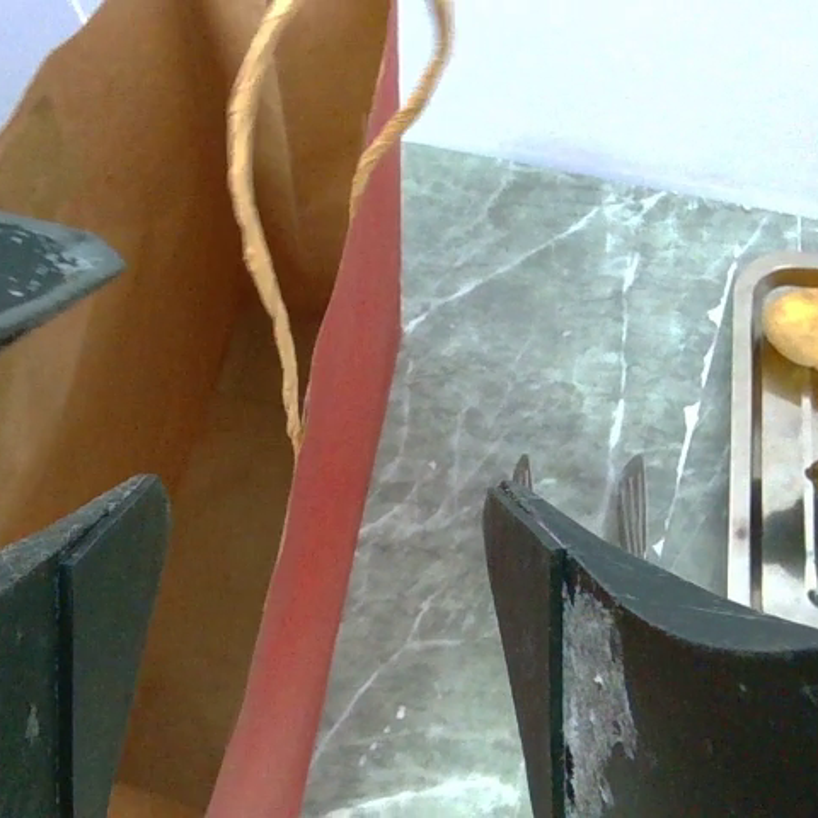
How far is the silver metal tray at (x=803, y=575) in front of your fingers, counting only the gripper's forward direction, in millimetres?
About 98 mm along the axis.
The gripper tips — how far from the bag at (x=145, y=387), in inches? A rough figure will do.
9 in in a straight line.
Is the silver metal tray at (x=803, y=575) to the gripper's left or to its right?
Pretty sure it's right.
